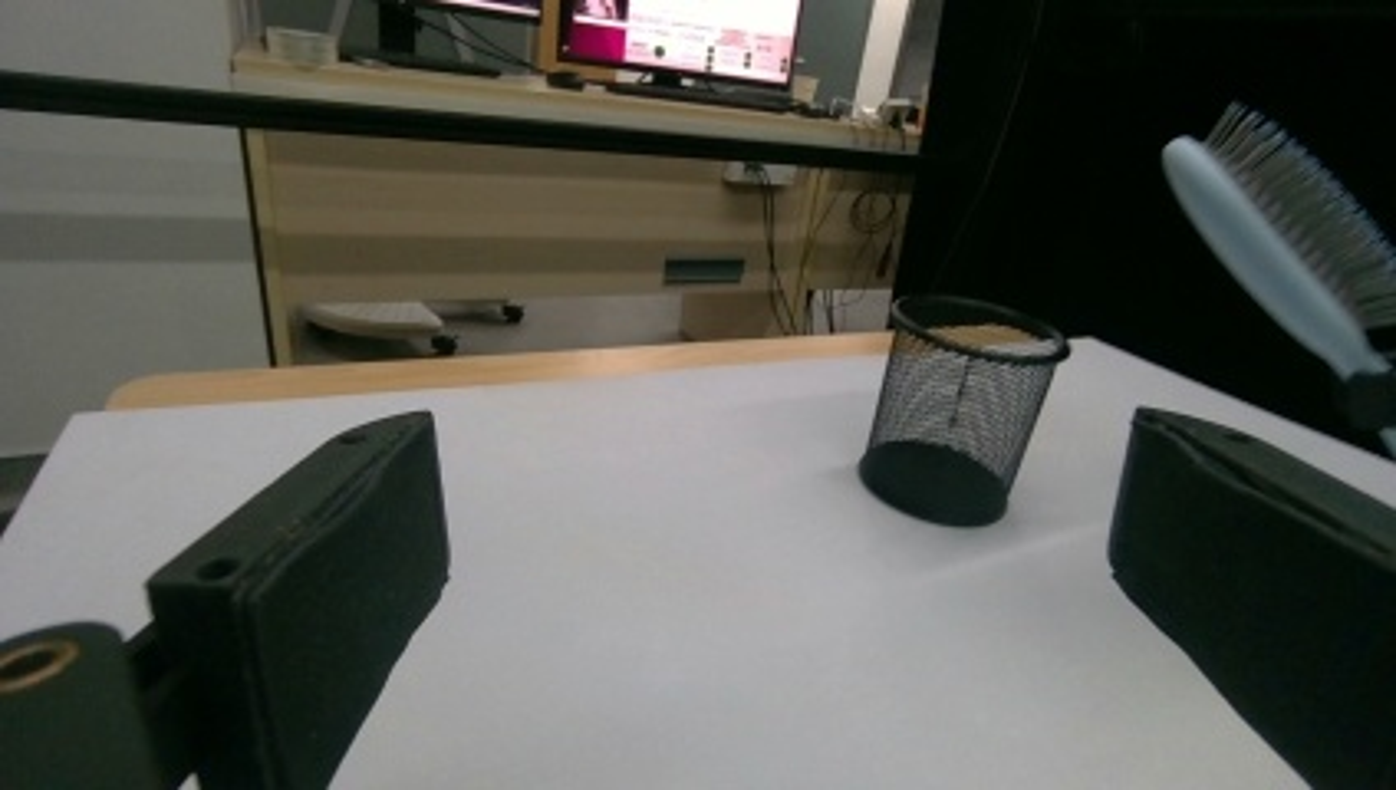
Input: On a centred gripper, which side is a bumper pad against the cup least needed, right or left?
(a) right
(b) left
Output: b
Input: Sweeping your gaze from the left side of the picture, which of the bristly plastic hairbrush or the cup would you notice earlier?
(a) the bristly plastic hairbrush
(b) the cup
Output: b
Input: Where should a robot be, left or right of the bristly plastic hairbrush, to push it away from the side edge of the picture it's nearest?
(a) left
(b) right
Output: b
